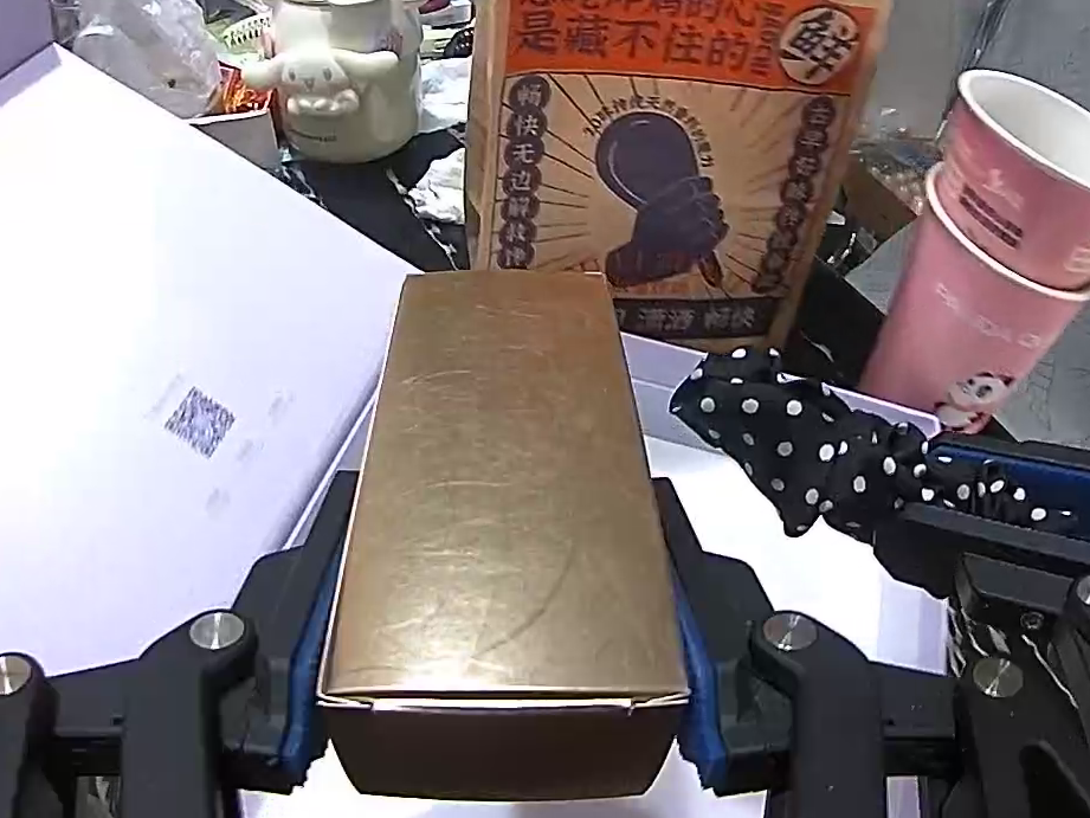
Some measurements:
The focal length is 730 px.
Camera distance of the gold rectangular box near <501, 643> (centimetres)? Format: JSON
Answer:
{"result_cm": 8.0}
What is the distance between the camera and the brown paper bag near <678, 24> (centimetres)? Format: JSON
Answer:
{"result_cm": 23.2}
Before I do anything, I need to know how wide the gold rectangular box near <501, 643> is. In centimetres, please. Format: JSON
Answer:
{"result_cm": 4.3}
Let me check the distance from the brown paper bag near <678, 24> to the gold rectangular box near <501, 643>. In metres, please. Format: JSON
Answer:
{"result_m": 0.214}
